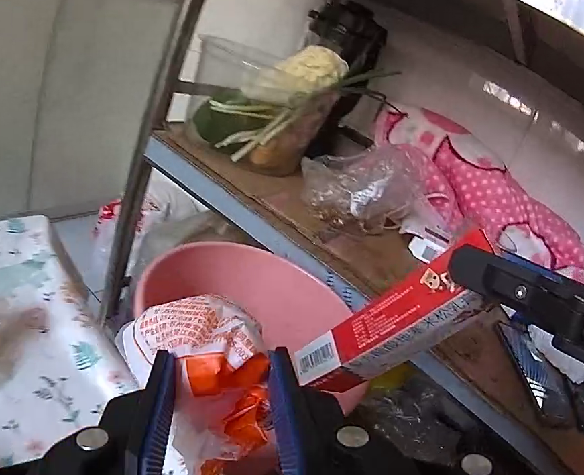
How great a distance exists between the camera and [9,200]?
0.91 metres

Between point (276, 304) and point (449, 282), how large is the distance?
305 millimetres

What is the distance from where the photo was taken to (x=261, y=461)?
0.34 m

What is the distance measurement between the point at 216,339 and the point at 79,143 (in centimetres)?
108.6

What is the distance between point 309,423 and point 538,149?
2.479 ft

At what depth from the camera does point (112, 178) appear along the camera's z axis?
46.85 inches

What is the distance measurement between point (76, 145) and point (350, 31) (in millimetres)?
783

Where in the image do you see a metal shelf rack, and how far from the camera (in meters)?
(172,51), 0.543 meters

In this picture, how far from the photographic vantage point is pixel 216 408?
0.11m

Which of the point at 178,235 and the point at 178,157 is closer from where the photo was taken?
the point at 178,157

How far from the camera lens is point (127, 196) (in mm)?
647

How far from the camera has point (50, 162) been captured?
3.158 feet

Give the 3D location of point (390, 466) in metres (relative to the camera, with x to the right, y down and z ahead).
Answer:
(0.021, 0.044, 0.070)

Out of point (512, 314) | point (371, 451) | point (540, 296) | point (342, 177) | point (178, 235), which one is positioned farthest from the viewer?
point (178, 235)

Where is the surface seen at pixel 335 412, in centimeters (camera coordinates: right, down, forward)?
(1.1, 4.0, 9.0)

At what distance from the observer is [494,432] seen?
0.38 m

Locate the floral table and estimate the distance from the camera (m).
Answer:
(13, 259), 0.292 m

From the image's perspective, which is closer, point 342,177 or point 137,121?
point 342,177

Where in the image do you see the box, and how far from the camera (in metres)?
(389, 332), 0.214 metres

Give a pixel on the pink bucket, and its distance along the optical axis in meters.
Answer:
[245,274], 0.459 meters

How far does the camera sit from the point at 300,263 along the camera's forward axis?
490 millimetres
